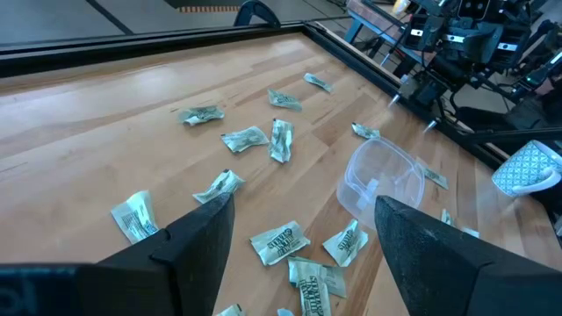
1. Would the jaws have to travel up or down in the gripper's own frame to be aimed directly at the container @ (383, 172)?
down
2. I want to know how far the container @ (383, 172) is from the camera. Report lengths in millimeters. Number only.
418
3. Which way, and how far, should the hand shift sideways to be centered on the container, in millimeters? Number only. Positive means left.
-136
